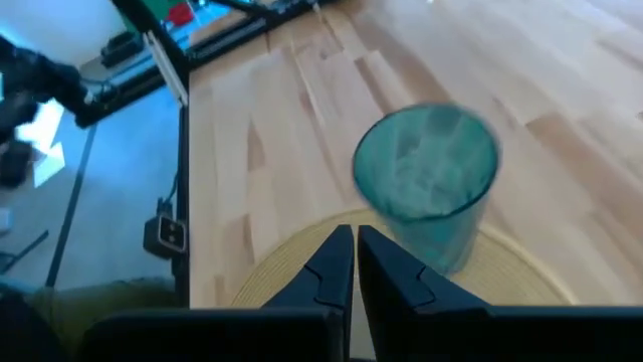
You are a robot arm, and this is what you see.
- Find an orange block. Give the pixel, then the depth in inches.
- Not in the image
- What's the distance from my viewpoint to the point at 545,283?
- 11.0 inches
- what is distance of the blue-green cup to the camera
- 10.8 inches
